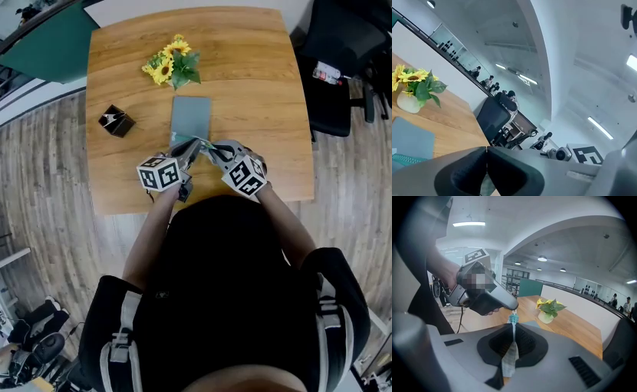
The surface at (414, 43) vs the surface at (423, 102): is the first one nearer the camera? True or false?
False

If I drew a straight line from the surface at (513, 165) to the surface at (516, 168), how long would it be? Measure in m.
Roughly 0.005 metres

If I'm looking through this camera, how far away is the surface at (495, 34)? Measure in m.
Roughly 3.773 metres

